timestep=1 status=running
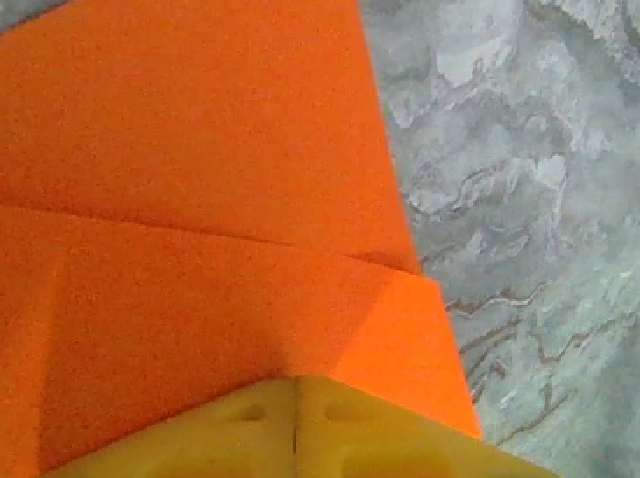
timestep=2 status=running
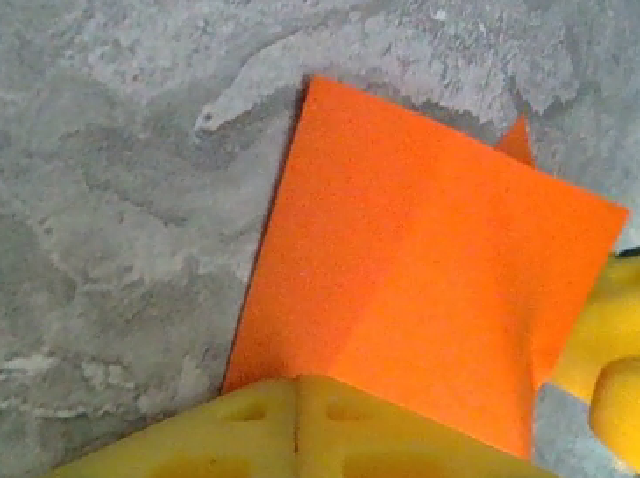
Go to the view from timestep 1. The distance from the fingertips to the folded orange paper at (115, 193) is 4.4 centimeters.
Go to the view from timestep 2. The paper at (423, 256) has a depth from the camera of 10.9 centimeters.
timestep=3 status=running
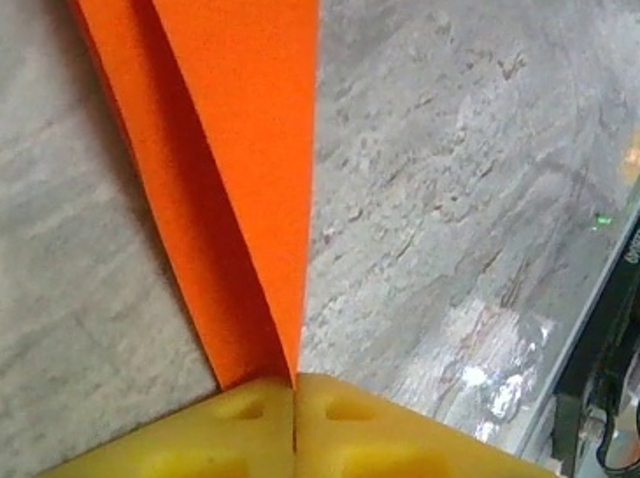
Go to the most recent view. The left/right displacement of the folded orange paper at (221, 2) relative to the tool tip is 0.7 centimeters left.
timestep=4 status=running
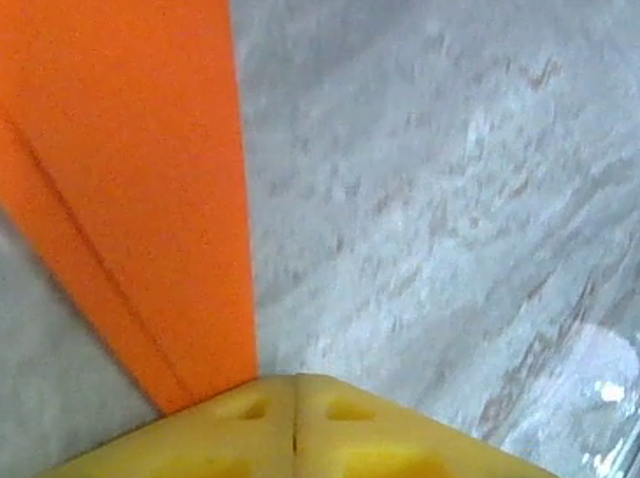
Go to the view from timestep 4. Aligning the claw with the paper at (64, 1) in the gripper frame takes 2.1 centimeters left and 5.8 centimeters up.
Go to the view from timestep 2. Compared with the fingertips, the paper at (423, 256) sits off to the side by 2.1 centimeters right.
